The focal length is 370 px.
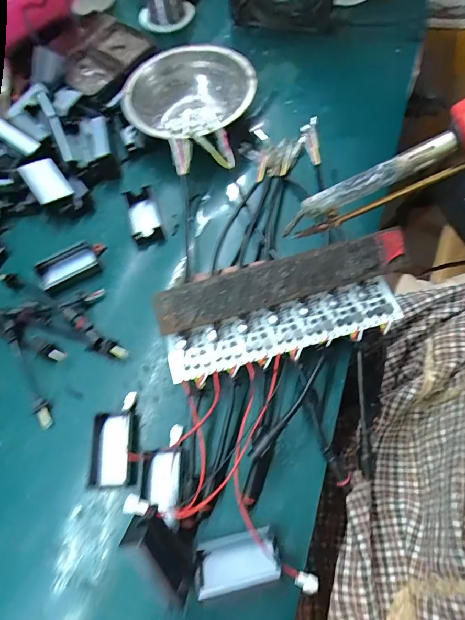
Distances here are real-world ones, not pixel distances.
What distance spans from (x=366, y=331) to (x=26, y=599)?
294 mm

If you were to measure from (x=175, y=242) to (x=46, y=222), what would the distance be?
129 millimetres

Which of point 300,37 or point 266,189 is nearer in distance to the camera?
point 266,189

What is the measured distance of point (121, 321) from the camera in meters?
0.312

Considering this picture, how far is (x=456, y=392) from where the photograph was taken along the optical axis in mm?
318

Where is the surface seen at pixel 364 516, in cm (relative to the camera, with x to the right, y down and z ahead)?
(11.0, 17.3, 30.9)

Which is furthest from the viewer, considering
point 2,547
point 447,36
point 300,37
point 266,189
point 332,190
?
point 447,36

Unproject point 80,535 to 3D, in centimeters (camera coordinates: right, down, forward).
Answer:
(-10.3, 15.4, 25.2)

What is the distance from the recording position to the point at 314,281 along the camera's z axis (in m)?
0.270

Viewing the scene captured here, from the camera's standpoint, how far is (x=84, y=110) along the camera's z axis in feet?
1.325

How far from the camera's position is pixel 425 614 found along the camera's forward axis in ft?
0.904

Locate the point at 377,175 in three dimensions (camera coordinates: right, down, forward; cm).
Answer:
(8.1, -7.5, 20.7)

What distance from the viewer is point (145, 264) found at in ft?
1.106

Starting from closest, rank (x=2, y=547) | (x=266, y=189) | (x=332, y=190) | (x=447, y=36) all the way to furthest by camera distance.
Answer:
(x=332, y=190) < (x=2, y=547) < (x=266, y=189) < (x=447, y=36)

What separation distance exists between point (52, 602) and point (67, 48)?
525mm

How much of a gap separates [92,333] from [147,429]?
3.51 inches

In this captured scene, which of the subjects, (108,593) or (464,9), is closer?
(108,593)

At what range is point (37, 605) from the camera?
0.786ft

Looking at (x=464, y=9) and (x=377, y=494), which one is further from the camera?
(x=464, y=9)

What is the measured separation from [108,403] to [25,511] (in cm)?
9.0

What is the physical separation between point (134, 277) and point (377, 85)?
418 millimetres

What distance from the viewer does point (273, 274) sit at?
10.55 inches

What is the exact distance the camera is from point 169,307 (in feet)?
0.865
